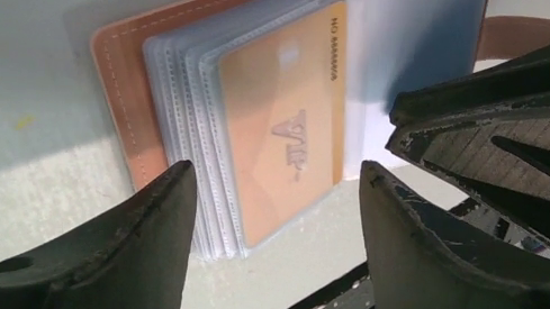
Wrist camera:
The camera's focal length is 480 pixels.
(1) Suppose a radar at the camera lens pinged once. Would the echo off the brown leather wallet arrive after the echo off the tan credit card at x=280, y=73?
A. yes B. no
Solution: A
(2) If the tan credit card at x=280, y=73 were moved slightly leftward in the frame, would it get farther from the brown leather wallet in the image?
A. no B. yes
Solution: B
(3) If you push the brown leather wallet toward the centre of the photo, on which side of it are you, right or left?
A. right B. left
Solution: A
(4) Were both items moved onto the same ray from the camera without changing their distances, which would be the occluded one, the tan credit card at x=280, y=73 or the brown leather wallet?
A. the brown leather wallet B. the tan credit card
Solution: A
